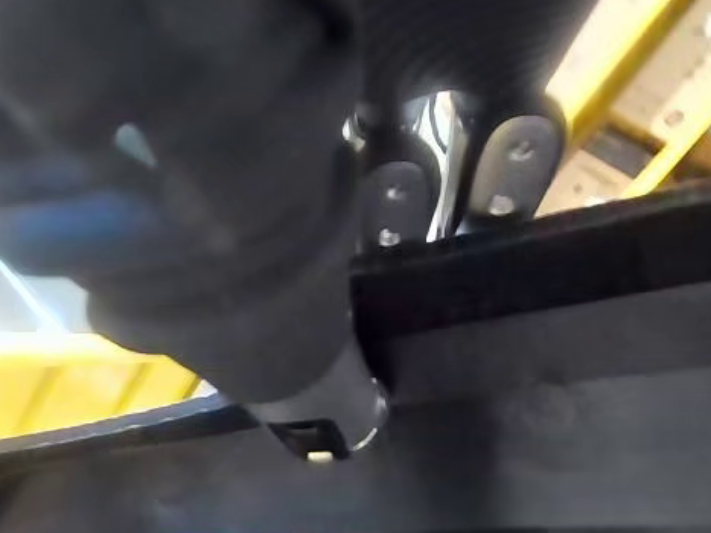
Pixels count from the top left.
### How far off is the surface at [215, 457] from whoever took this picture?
about 11.0 cm

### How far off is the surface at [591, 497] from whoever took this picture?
about 8.5 cm

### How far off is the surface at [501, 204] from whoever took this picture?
about 8.5 cm

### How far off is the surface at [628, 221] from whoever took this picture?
about 8.3 cm

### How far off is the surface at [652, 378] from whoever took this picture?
about 9.1 cm

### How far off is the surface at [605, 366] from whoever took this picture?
about 9.4 cm

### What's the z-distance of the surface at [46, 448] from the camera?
about 11.9 cm

